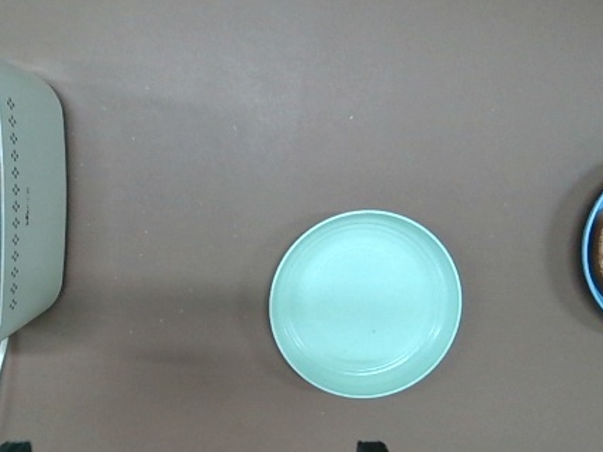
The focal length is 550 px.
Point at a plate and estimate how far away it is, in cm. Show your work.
Location: (365, 292)
Opposite edges: (269, 303), (460, 303)
Apparent size = 460 − 269 = 191 px
Physical size ≈ 19.9 cm
Depth = focal length × physical size ÷ apparent size = 550 × 19.9 ÷ 191 = 57.3 cm
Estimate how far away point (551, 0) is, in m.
0.55
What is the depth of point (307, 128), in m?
0.57
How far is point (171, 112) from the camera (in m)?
0.57
